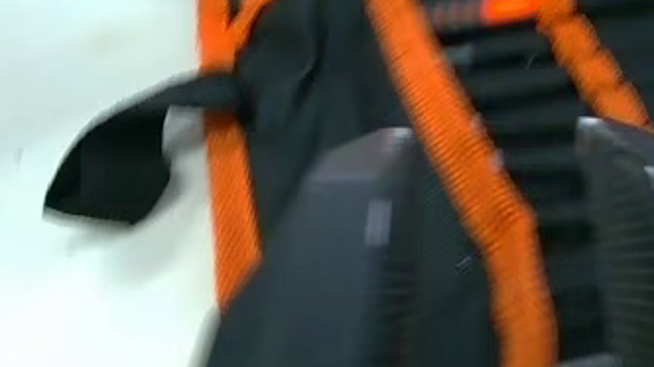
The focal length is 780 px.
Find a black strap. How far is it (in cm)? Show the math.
Pixel: (115, 174)
Edge pixels: (110, 114), (170, 168)
Apparent size = √((170 − 110)² + (168 − 114)²) = 81 px
Actual size ≈ 1.8 cm
Depth = focal length × actual size ÷ apparent size = 780 × 1.8 ÷ 81 = 17.3 cm
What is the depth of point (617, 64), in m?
0.202
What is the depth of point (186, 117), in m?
0.192
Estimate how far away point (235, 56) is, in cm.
20.1
